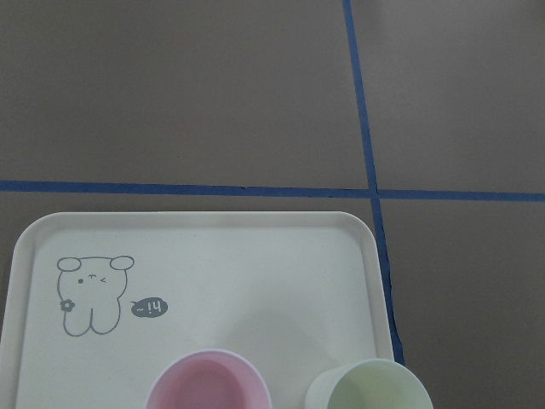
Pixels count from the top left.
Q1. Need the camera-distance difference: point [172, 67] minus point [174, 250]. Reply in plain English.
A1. Point [172, 67] sits 2.6 in further back.

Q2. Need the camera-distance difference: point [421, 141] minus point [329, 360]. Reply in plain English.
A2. Point [421, 141] sits 3.9 in further back.

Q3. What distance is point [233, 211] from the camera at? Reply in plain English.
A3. Around 14.1 in.

